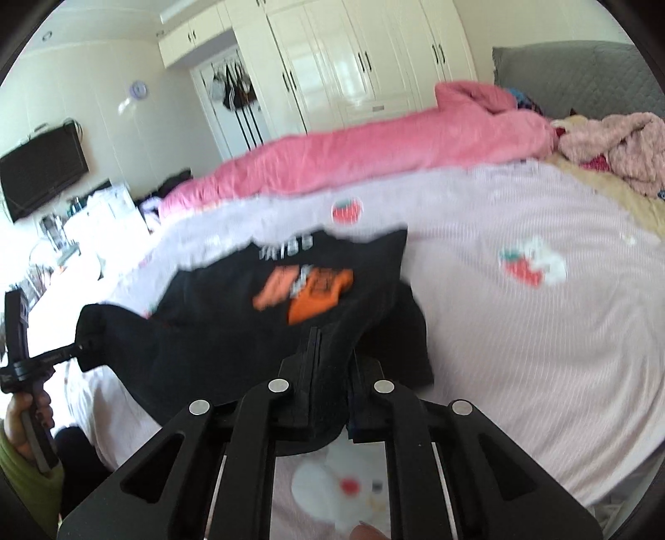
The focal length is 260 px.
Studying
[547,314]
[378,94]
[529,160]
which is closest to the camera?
[547,314]

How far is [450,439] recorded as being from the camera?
0.056 metres

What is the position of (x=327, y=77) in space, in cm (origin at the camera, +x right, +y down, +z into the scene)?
(-3.2, -201.8, 205.6)

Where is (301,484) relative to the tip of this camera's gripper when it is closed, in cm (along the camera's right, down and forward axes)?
(-2.2, 11.6, 0.6)

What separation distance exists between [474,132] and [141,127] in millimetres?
2803

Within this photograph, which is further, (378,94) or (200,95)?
(200,95)

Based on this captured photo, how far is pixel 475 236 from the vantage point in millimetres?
305

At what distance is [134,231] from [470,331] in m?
2.013

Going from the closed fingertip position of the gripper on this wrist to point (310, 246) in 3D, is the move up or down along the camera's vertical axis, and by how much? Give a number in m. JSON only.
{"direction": "up", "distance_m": 0.077}

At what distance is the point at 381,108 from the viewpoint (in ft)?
7.317

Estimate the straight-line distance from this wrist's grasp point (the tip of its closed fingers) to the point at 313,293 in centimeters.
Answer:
15.6

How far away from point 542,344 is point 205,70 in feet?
13.414

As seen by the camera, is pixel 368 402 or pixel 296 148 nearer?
pixel 368 402

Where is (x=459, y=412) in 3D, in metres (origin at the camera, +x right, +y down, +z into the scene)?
(0.039, 0.042, 0.061)

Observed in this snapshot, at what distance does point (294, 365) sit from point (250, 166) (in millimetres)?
844

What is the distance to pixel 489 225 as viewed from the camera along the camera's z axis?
315 mm

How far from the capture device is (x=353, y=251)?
13.06 inches

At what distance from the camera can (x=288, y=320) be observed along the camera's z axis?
26.0 centimetres

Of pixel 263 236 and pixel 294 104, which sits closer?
pixel 263 236

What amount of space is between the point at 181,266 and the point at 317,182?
14.49 inches

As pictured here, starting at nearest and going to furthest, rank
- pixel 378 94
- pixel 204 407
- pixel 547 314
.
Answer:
pixel 204 407 < pixel 547 314 < pixel 378 94

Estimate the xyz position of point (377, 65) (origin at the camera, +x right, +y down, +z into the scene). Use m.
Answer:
(0.475, -2.110, 1.927)

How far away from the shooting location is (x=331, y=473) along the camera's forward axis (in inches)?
5.46

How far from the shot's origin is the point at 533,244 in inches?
10.18

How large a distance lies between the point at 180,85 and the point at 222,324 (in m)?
3.615

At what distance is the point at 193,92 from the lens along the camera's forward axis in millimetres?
2465

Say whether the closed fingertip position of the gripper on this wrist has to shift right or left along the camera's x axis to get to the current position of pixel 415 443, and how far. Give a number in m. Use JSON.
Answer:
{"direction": "right", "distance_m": 0.020}
